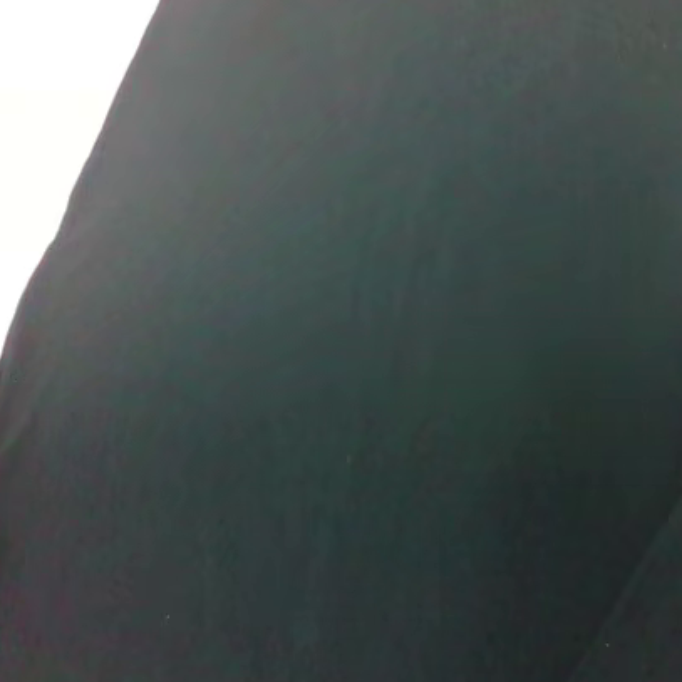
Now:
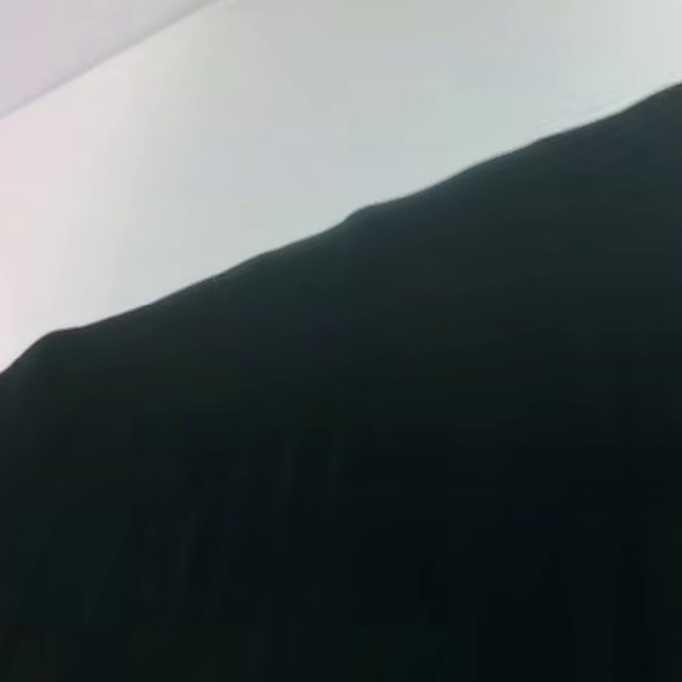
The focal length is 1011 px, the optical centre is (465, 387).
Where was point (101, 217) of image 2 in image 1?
out of view
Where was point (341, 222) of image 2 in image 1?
out of view
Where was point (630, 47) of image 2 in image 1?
out of view
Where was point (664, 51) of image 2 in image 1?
out of view
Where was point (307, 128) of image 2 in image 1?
out of view
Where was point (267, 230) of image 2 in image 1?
out of view
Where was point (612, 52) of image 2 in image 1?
out of view
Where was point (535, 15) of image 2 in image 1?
out of view
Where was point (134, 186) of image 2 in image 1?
out of view
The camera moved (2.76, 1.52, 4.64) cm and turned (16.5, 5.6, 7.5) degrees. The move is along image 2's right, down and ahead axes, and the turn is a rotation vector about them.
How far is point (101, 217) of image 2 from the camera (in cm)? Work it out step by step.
Match in image 1: out of view, so can't triangulate
Estimated depth ≈ 70.2 cm
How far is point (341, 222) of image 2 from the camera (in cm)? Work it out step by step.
Match in image 1: out of view, so can't triangulate
Estimated depth ≈ 53.0 cm
